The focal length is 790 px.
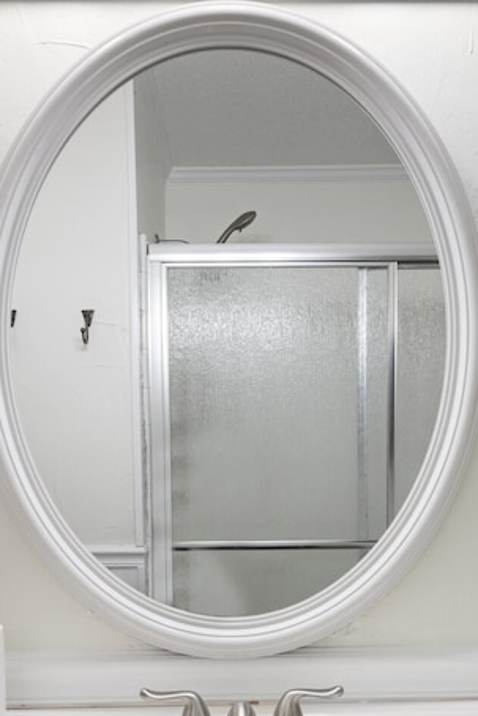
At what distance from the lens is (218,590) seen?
953 millimetres

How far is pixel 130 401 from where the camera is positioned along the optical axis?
39.1 inches

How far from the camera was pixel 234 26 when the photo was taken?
1077 mm

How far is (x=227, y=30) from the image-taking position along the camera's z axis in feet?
3.55

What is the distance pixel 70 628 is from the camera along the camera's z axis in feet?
3.15

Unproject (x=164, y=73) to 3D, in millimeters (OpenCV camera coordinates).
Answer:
(-92, -344, 1075)

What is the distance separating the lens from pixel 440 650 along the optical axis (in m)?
0.95

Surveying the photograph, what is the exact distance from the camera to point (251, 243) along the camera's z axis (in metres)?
1.01

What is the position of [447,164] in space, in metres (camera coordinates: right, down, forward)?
(0.26, -0.23, 1.04)

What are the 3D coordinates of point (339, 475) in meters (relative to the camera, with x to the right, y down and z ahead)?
(0.13, 0.15, 0.98)

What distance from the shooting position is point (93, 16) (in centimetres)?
108

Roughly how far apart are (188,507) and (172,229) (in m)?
0.34

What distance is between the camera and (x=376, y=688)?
0.93 meters

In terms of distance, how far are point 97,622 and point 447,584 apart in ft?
1.48

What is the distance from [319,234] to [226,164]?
14cm

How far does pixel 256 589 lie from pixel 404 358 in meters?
0.34

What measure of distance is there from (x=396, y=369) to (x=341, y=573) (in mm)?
265

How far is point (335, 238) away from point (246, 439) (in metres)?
0.27
